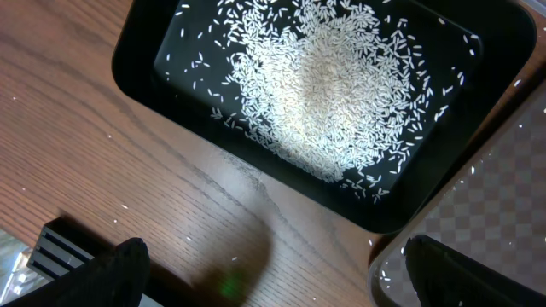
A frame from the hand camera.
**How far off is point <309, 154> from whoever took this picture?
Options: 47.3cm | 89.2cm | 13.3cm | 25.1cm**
25.1cm

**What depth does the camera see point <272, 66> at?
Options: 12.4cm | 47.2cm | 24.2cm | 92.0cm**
24.2cm

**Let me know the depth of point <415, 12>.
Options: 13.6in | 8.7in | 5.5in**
8.7in

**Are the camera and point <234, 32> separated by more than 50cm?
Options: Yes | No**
No

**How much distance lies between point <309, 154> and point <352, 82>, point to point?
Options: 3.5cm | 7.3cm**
7.3cm

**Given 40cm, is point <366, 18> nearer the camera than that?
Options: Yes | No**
Yes

